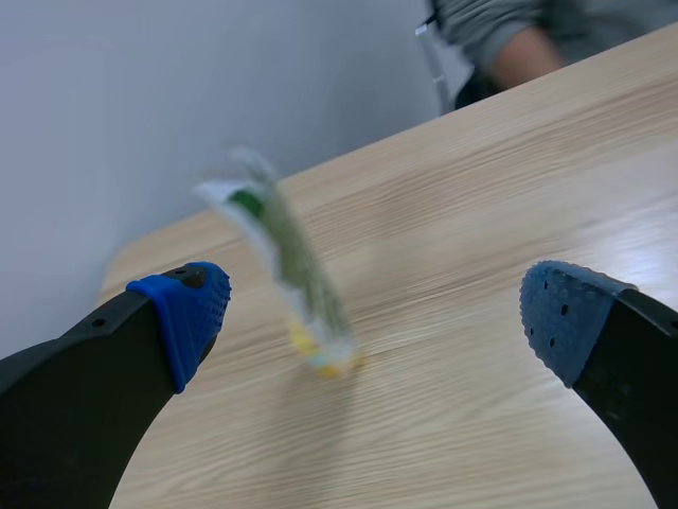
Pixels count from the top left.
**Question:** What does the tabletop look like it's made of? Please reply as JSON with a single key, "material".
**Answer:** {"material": "light wood or wood-look laminate"}

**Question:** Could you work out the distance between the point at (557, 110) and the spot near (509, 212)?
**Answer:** 13.8 centimeters.

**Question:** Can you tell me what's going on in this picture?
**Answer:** A gripper with two blue-tipped black fingers is open above a pale wood-grain table, with a blurry white and green packet between the fingers and part of a person at the table's far edge.

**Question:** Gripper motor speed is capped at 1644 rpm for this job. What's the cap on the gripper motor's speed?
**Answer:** The gripper motor's speed is capped at 1644 rpm.

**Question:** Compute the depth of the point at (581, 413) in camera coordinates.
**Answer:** 24.9 centimeters.

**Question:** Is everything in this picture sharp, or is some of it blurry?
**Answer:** The gripper's fingertips are fairly sharp, but the packet and the background are blurry.

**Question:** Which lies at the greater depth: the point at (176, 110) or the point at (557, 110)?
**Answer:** The point at (176, 110).

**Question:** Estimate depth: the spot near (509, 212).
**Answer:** 35.8 centimeters.

